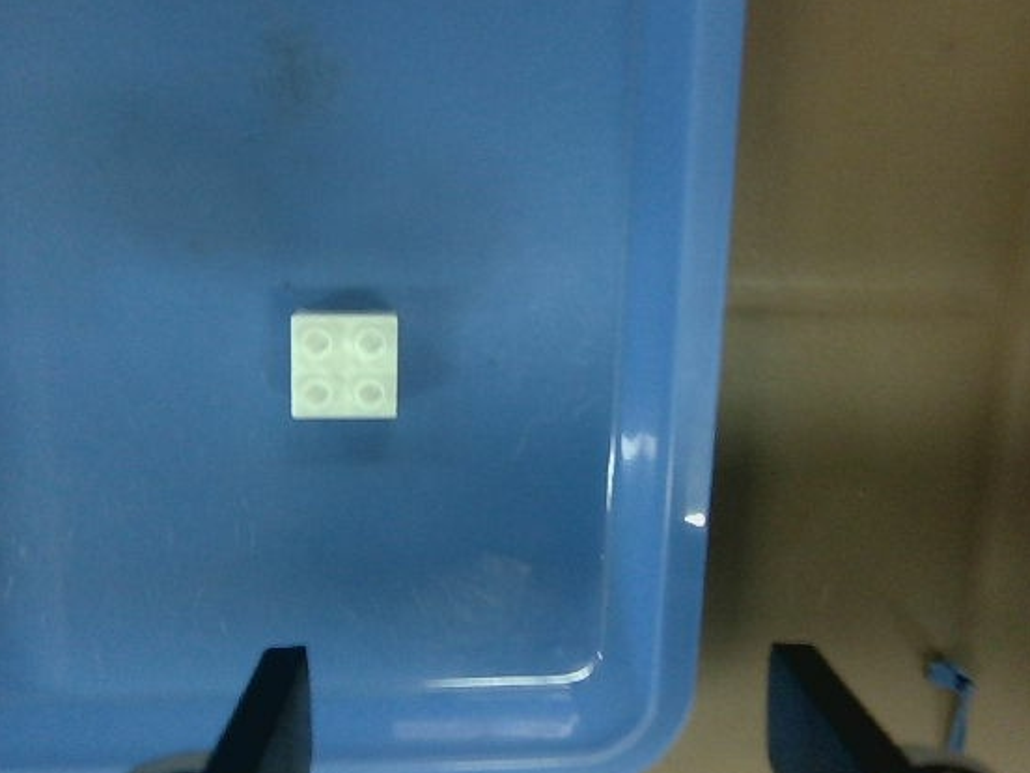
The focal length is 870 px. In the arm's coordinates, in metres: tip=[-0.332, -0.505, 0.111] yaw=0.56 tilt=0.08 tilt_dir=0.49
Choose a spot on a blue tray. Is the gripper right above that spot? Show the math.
Blue tray: pixel (170, 129)
Going straight down, the gripper lands at: (483, 479)
Offset right in the picture ≈ -0.095 m
Offset up in the picture ≈ 0.116 m
Picture right, in the arm's axes = (cos(yaw), sin(yaw)) = (cos(0.56), sin(0.56)) = (0.847, 0.531)
Picture up, in the arm's axes = (-sin(yaw), cos(yaw)) = (-0.531, 0.847)
Move = offset right × picture right + offset up × picture up = -0.095 × (0.847, 0.531) + 0.116 × (-0.531, 0.847) = (-0.142, 0.048) m
New position = tip + move = (-0.332, -0.505) + (-0.142, 0.048) = (-0.474, -0.457) m
Distance to move = √((-0.142)² + 0.048²) = 0.150 m
Lined up (within 0.02 m)? 0.150 ≥ 0.02, so no
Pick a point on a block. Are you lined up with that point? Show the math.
Block: pixel (342, 351)
Going straight down, the gripper lands at: (483, 479)
Offset right in the picture ≈ -0.043 m
Offset up in the picture ≈ 0.047 m
Picture right, in the arm's axes = (cos(yaw), sin(yaw)) = (cos(0.56), sin(0.56)) = (0.847, 0.531)
Picture up, in the arm's axes = (-sin(yaw), cos(yaw)) = (-0.531, 0.847)
Move = offset right × picture right + offset up × picture up = -0.043 × (0.847, 0.531) + 0.047 × (-0.531, 0.847) = (-0.061, 0.017) m
New position = tip + move = (-0.332, -0.505) + (-0.061, 0.017) = (-0.393, -0.488) m
Distance to move = √((-0.061)² + 0.017²) = 0.063 m
Lined up (within 0.02 m)? 0.063 ≥ 0.02, so no
